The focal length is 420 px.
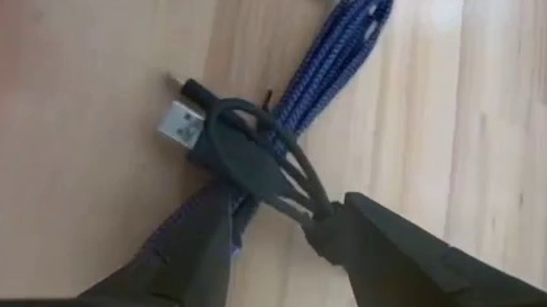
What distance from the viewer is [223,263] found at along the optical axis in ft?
0.28

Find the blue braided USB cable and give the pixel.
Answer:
(325, 69)

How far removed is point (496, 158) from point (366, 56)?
0.385 feet

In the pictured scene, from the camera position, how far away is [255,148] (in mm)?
144

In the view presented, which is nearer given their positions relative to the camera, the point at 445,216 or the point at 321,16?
the point at 321,16

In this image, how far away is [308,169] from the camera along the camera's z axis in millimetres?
150

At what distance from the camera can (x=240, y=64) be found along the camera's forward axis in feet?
0.55

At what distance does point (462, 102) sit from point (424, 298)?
7.59 inches

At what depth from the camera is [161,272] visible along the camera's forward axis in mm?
64

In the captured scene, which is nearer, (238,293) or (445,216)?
(238,293)

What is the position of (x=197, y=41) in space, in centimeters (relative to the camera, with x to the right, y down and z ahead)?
(-2.9, -4.2, 15.7)

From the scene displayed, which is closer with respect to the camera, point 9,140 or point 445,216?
point 9,140

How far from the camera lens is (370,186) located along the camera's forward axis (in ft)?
0.66

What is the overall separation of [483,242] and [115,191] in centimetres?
20.2

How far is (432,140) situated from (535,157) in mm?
96

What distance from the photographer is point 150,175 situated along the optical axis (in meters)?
0.15

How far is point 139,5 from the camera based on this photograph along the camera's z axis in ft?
0.48

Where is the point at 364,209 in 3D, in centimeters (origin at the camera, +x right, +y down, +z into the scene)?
(2.0, 1.2, 9.5)
